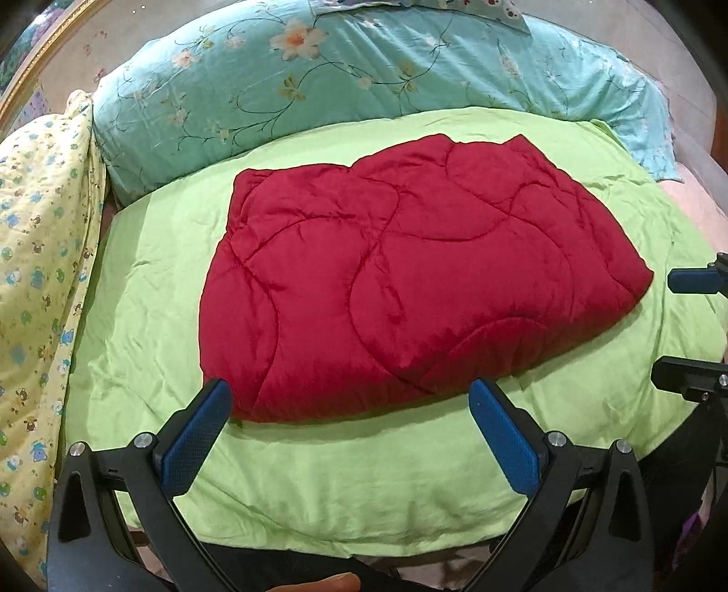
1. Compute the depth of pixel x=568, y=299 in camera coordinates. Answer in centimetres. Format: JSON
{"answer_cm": 19.1}
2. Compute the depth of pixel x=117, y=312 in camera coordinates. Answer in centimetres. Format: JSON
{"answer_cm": 37.4}
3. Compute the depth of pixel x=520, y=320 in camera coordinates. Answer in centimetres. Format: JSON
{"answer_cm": 19.1}
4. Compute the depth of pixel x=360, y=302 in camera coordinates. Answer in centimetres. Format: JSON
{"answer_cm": 21.6}
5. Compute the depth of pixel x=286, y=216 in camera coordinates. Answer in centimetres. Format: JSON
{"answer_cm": 27.9}
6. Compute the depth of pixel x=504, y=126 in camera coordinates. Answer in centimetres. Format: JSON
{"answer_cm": 49.3}
